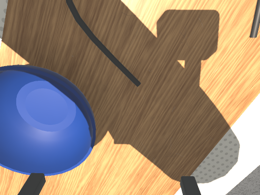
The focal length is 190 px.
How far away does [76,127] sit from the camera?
0.710 ft

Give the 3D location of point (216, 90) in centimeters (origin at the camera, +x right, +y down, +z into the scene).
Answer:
(9.6, -0.8, 21.0)

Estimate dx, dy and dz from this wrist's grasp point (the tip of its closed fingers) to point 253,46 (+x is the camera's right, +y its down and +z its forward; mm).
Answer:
(134, -101, 72)

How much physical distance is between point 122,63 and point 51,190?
218mm

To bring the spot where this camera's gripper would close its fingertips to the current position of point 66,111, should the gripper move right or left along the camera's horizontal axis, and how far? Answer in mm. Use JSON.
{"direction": "left", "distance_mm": 61}

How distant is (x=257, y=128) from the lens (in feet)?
0.780

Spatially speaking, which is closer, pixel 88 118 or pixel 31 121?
pixel 88 118

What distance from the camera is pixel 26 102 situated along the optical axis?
0.208m

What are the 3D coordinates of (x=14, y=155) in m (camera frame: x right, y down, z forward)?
(-0.125, 0.062, 0.204)

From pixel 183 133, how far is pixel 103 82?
0.118 metres

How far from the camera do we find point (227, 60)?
0.195m

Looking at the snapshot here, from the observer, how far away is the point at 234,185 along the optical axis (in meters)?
0.283

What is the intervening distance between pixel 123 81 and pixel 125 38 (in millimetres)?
46

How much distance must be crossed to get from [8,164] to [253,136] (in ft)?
0.946

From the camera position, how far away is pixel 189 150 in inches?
9.78

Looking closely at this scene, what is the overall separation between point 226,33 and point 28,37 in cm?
19.1

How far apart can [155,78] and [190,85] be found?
39 millimetres

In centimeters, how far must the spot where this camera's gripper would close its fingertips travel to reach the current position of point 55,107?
12.6

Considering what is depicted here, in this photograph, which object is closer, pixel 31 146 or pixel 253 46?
pixel 253 46

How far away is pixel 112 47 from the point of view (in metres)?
0.187

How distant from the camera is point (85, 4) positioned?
170 millimetres

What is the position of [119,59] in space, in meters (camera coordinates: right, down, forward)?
(-0.011, -0.039, 0.192)

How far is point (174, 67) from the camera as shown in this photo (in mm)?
198
